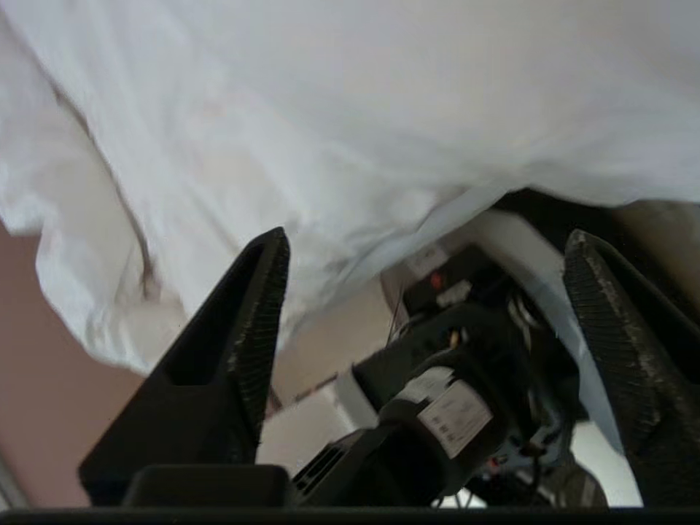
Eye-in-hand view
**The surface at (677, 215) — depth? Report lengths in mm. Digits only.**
805

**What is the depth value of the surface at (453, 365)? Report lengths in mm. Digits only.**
375

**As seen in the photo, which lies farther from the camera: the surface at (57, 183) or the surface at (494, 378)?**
surface at (57, 183)

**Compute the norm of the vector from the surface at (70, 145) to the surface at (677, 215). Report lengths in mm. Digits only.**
1088

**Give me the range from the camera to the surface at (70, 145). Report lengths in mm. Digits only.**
860

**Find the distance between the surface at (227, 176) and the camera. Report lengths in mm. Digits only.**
539

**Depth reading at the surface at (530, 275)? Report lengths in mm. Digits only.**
776

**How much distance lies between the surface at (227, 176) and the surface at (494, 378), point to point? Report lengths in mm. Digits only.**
357

